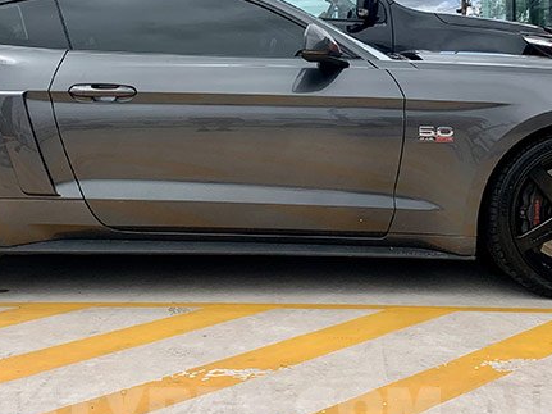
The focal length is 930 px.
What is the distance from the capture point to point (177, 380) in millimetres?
3158

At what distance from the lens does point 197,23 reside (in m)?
4.18

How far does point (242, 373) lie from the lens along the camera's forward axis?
3.23 meters

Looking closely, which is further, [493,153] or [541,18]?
[541,18]

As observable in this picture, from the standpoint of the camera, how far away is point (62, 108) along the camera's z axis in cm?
394

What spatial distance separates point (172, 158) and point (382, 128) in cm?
91

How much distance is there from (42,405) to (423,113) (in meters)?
2.05

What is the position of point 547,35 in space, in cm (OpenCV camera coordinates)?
(202, -128, 709)

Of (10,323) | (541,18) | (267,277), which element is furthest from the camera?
(541,18)

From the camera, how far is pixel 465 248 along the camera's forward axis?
163 inches

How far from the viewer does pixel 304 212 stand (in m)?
4.04

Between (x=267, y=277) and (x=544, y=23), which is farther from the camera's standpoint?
(x=544, y=23)

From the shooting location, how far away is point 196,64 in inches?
160

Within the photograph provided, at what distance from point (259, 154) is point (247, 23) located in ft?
2.06

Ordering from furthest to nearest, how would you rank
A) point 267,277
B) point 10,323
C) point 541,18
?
point 541,18 → point 267,277 → point 10,323

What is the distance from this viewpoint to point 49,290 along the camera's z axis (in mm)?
4380

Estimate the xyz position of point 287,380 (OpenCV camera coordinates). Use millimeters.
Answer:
(35, 573, 3178)

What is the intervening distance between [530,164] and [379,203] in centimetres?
66

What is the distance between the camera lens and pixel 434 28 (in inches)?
260

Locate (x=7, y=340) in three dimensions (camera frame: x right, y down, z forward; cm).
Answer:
(-104, 51, 357)

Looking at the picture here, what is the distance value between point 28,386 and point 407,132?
6.27ft

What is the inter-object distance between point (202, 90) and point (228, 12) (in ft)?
1.45
